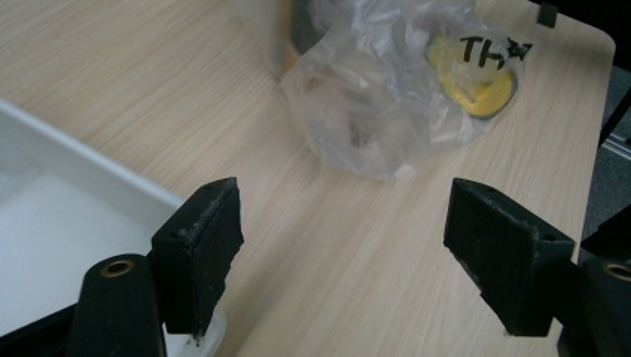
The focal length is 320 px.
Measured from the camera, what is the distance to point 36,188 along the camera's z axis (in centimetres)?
23.0

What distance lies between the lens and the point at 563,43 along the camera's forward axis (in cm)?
37.2

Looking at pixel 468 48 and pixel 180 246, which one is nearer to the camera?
pixel 180 246

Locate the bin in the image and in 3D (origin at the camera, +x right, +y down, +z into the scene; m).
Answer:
(76, 195), at (-0.172, 0.012, 0.230)

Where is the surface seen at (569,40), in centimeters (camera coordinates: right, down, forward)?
(29.7, -16.2, 37.6)

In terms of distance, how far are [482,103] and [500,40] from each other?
54 mm

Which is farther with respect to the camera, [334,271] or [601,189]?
[601,189]

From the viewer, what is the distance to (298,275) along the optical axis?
0.721 ft

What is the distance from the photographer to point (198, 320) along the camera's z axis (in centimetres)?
7.1

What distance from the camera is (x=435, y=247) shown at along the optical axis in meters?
0.239

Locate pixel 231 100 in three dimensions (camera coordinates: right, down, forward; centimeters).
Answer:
(-7.5, -7.0, 28.7)

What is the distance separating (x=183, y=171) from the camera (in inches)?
9.83

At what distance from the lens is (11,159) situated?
221 millimetres

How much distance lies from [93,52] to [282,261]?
265 mm

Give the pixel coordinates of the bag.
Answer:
(372, 112)

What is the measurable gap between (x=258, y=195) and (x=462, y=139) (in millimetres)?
186

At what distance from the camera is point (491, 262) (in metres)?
0.081

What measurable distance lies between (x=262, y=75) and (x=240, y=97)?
0.034 meters

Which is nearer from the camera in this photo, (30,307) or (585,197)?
(30,307)
